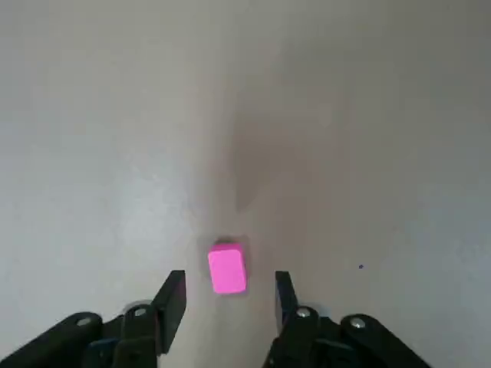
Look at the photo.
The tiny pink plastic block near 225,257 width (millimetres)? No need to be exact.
24 mm
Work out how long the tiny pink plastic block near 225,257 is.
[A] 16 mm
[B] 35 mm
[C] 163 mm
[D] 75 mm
[B] 35 mm
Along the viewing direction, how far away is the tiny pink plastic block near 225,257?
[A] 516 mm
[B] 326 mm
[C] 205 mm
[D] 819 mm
[C] 205 mm
